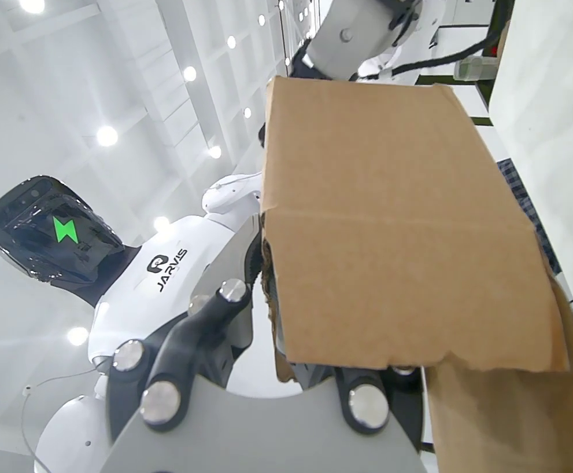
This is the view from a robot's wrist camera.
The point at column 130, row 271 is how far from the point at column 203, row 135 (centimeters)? Approximately 508.7 cm
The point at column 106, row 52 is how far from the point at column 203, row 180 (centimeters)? Approximately 242.2 cm
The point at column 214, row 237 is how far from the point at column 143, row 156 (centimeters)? Approximately 454.0 cm
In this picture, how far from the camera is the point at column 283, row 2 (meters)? Approximately 5.232 m
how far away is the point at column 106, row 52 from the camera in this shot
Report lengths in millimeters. Approximately 3382 mm
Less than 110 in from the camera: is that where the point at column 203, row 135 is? No
